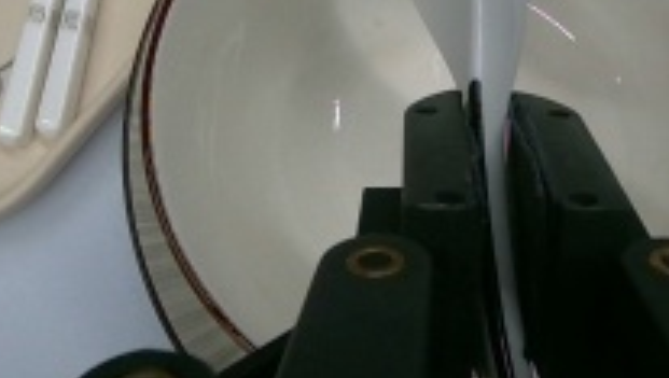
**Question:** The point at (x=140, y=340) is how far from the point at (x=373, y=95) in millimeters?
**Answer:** 87

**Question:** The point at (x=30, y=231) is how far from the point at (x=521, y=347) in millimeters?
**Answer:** 148

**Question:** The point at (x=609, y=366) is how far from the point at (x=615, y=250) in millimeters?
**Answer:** 13

